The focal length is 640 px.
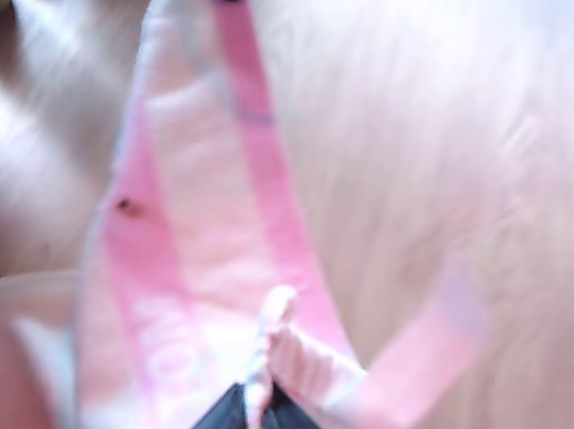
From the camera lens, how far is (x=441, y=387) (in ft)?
1.18

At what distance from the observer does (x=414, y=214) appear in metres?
0.43

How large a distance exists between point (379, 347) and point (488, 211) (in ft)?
0.43

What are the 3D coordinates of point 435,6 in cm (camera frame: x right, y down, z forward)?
(12.5, -17.6, 57.7)

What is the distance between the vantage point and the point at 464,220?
0.43m

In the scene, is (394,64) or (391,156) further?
(394,64)

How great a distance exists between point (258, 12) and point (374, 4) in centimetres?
10.0

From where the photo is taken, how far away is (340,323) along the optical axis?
37.7 cm

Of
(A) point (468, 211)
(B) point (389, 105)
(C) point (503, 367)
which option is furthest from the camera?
(B) point (389, 105)

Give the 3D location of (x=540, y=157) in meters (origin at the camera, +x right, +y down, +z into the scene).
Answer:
(0.178, -0.039, 0.477)

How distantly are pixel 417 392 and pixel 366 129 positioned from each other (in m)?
0.20

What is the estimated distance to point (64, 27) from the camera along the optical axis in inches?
20.72

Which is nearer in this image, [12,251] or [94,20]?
[12,251]

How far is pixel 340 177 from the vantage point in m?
0.45

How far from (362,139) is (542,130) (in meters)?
0.13

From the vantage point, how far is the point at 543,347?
0.38m

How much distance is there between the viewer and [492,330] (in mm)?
385

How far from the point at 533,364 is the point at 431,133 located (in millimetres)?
184

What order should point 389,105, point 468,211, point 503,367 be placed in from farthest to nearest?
point 389,105, point 468,211, point 503,367

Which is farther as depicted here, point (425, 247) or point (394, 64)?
point (394, 64)

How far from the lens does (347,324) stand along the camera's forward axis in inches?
14.89

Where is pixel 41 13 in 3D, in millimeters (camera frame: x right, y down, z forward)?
(-204, -167, 535)

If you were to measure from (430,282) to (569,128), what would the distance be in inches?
7.24
